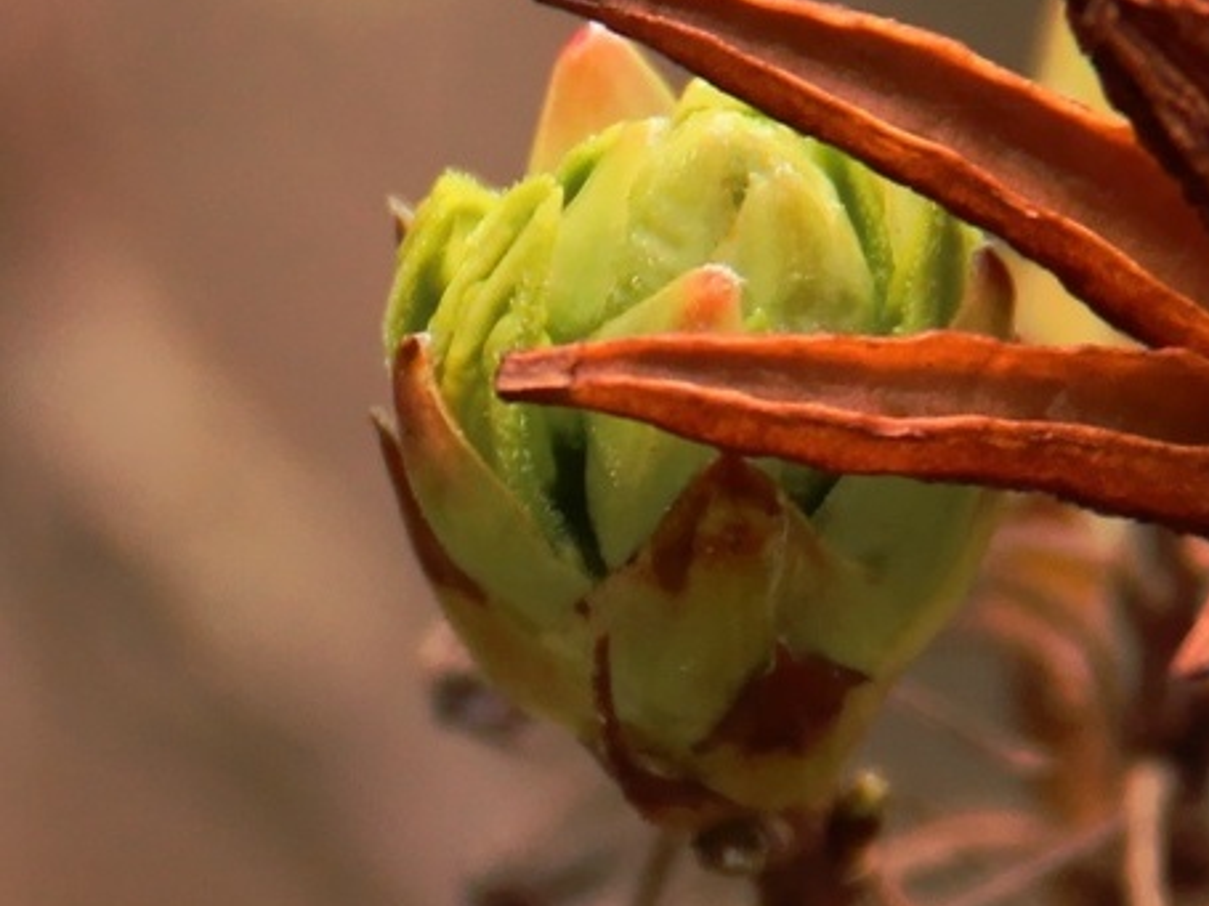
camera-to-pixel (572, 652) distance (m): 0.092
the green bud scale z-depth (m): 0.090
pixel (654, 681) camera depth (m): 0.091
camera range to pixel (506, 551) (m): 0.091
pixel (840, 67) range from camera (m): 0.090
est. distance pixel (840, 67) to the green bud scale near (660, 522) (m): 0.009
